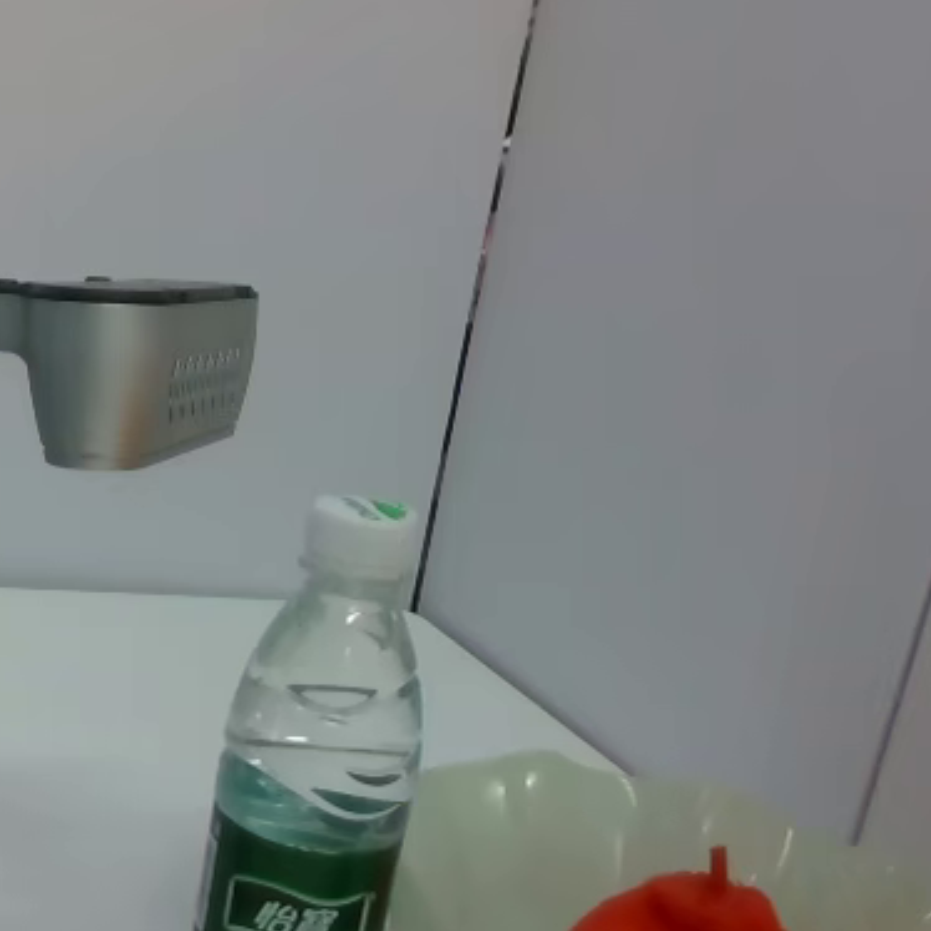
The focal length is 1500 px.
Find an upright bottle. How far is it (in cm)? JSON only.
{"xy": [314, 815], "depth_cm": 43.5}
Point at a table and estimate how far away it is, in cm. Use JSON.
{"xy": [68, 740], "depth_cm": 68.7}
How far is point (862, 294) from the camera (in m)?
0.631
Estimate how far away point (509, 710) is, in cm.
82.5
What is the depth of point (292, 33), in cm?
83.7
